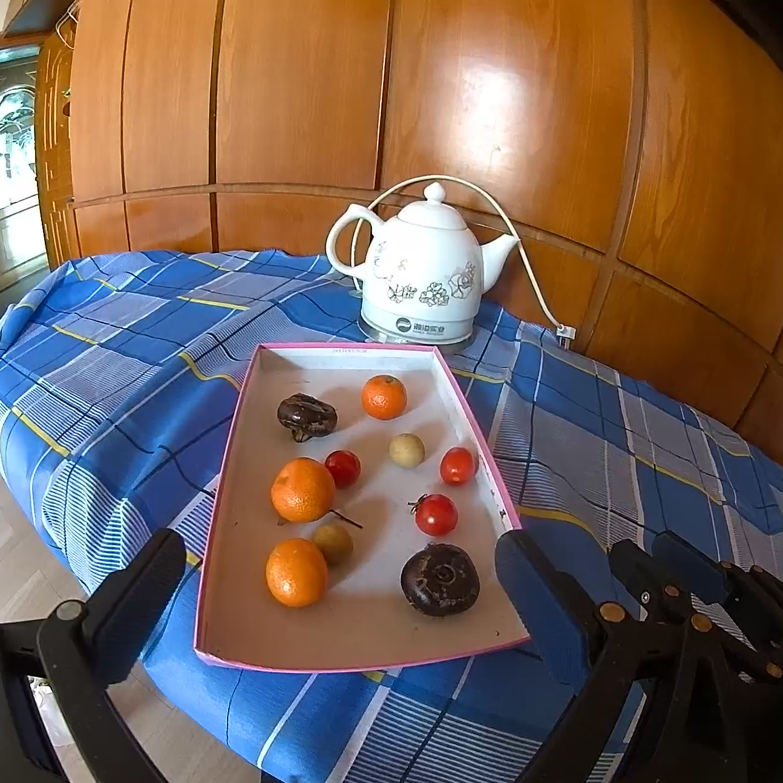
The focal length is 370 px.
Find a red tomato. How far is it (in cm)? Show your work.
Pixel: (343, 465)
Endpoints: (336, 451), (353, 483)
Span in pixels = √((353 − 336)² + (483 − 451)²) = 36 px
Actual span ≈ 2.6 cm
Distance = focal length × actual span ÷ span in pixels = 370 × 2.6 ÷ 36 = 26.7 cm
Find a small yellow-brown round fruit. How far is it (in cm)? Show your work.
Pixel: (334, 539)
Endpoints: (322, 524), (346, 560)
Span in pixels = √((346 − 322)² + (560 − 524)²) = 43 px
Actual span ≈ 2.6 cm
Distance = focal length × actual span ÷ span in pixels = 370 × 2.6 ÷ 43 = 22.4 cm
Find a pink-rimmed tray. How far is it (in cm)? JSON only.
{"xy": [364, 626], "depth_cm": 18.7}
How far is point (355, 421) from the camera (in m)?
0.325
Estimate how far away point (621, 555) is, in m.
0.129
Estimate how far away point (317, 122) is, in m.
0.492
